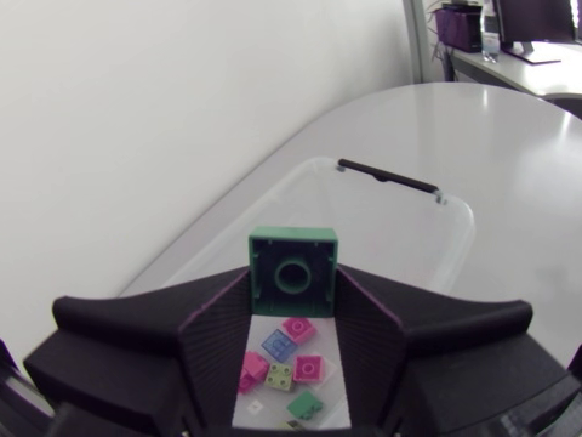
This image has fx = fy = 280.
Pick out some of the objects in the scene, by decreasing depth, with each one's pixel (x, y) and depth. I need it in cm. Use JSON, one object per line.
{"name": "purple box", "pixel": [460, 28], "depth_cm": 89.0}
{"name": "pink toy brick", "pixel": [300, 330], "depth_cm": 30.8}
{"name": "blue toy brick", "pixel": [278, 345], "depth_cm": 30.1}
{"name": "pink toy brick", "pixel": [254, 364], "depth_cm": 27.9}
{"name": "pink toy brick", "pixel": [307, 368], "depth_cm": 27.7}
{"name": "pink toy brick", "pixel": [246, 382], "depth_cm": 26.9}
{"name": "clear plastic container", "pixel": [401, 233], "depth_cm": 26.0}

